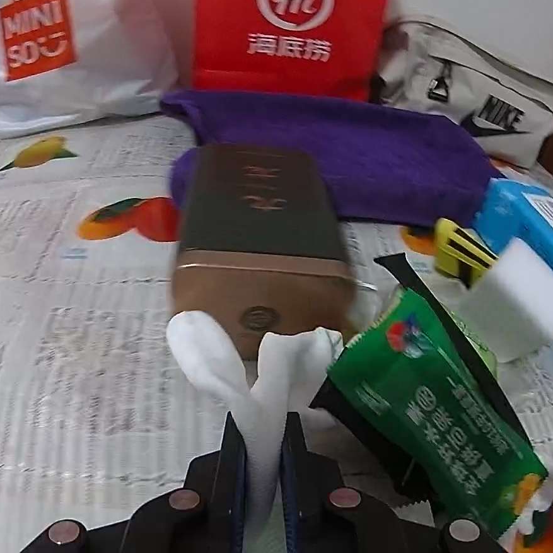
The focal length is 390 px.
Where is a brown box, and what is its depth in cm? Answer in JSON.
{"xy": [261, 258], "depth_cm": 15.8}
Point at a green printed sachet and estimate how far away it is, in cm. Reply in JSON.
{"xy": [401, 375], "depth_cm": 13.7}
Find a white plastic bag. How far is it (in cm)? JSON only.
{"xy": [65, 42], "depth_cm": 26.4}
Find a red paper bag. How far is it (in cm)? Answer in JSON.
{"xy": [282, 22], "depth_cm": 34.5}
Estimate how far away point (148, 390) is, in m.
0.18
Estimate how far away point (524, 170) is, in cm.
49.2
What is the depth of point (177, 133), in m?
0.36
